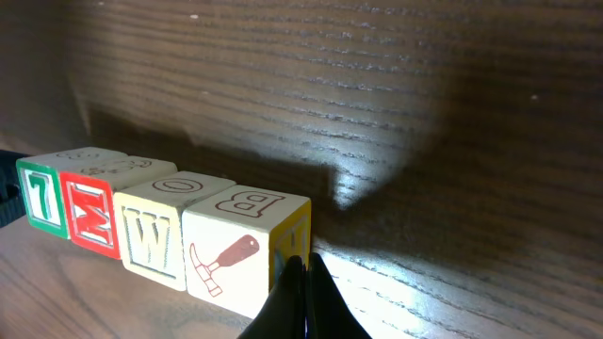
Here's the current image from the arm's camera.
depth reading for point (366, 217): 98 millimeters
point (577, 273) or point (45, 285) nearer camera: point (577, 273)
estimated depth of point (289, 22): 94 millimeters
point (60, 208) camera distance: 113 millimeters
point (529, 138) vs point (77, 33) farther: point (77, 33)
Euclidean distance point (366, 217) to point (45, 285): 232 millimeters
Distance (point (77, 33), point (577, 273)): 198 millimeters
